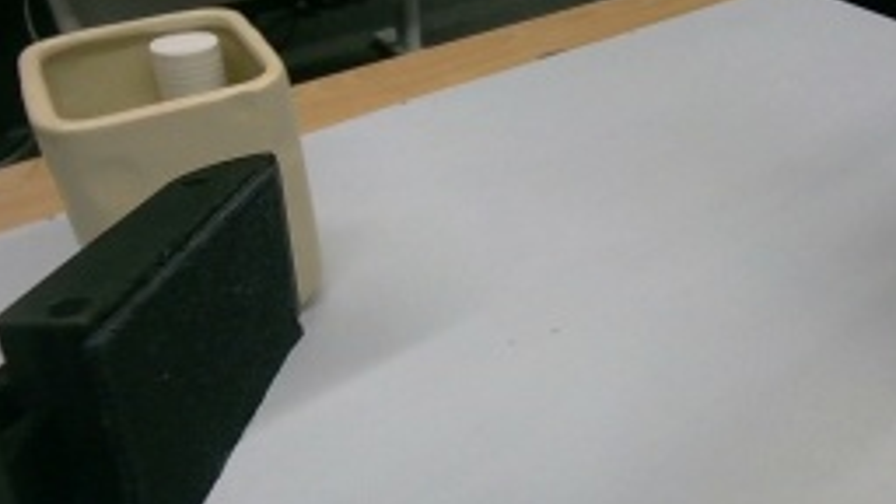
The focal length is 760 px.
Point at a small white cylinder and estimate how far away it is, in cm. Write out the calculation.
Location: (187, 64)
Endpoints: (154, 71), (222, 56)
Span in pixels = sqrt((222 - 154)^2 + (71 - 56)^2) = 70 px
Actual span: about 2.6 cm
Distance = focal length * actual span / span in pixels = 760 * 2.6 / 70 = 28.2 cm
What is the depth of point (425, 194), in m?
0.407
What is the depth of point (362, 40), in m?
2.180
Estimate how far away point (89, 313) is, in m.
0.062
